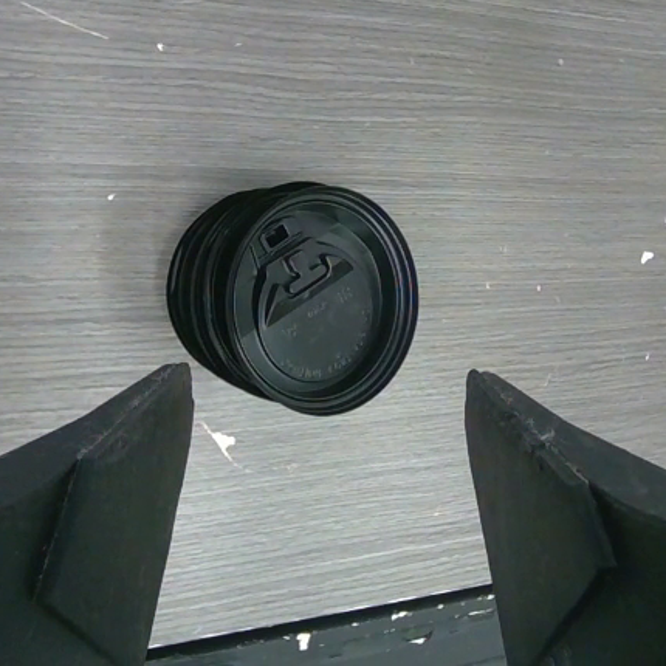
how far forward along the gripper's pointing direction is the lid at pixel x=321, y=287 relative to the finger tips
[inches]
approximately 4.0 inches

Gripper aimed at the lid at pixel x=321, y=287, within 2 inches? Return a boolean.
false

